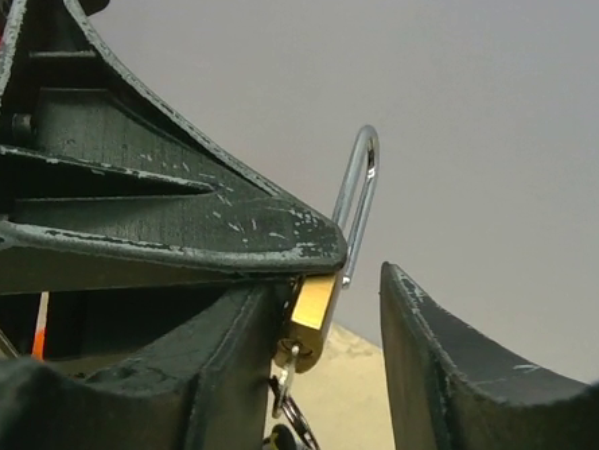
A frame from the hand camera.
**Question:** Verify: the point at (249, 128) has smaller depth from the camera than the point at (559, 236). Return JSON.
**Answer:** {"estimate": false}

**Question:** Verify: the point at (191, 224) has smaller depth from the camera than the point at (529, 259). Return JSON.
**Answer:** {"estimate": true}

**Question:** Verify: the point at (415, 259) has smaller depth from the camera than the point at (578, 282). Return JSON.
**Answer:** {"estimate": false}

